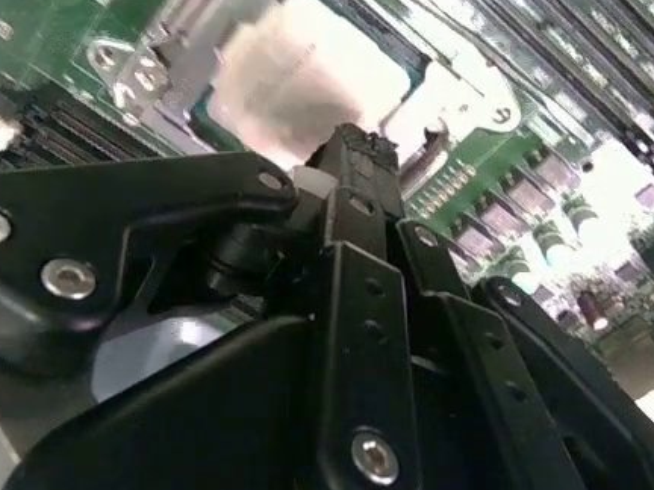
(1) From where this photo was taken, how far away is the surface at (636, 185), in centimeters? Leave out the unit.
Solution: 17.8
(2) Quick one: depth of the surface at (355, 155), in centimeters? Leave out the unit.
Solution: 14.0
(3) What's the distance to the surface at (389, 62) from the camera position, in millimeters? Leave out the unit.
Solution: 150
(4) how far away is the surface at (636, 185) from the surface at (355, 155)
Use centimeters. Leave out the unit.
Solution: 9.3
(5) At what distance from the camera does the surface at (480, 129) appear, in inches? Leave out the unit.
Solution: 6.6
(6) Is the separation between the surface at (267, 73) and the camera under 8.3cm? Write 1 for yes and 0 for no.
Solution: 0
